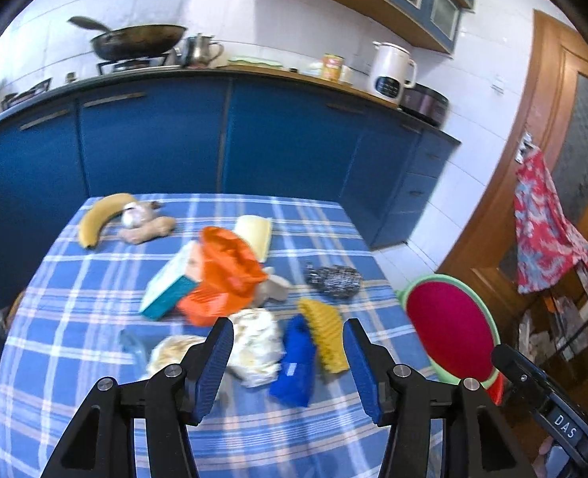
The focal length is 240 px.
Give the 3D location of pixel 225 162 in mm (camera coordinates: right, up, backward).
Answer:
(-186, 211, -632)

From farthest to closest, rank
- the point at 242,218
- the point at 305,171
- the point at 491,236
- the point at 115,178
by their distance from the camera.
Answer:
1. the point at 491,236
2. the point at 305,171
3. the point at 115,178
4. the point at 242,218

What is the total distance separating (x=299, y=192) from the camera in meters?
0.832

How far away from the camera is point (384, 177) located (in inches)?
39.22

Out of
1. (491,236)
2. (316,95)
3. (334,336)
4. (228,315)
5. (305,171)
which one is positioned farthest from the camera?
(491,236)

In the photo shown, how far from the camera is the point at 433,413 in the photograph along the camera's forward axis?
0.187ft

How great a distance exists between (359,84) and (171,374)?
1511 millimetres

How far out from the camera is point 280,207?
0.462 meters

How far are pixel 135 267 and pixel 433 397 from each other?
0.334 meters

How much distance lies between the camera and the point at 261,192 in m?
0.757

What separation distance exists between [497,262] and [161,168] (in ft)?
4.990

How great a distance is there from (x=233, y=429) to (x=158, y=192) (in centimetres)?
60.0

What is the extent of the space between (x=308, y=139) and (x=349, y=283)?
556 millimetres

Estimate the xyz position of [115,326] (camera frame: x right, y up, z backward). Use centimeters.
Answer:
(-19.5, -9.1, -20.2)

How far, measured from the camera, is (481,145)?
3.179 ft

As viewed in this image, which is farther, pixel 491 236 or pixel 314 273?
pixel 491 236

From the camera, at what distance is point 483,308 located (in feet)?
1.219

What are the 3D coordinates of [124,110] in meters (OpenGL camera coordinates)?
(-0.383, 0.305, -0.403)

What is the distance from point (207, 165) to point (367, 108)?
0.554 m

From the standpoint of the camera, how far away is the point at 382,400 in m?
0.062

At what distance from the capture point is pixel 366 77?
115.8cm

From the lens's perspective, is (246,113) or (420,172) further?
(420,172)

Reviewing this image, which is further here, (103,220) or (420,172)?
(420,172)
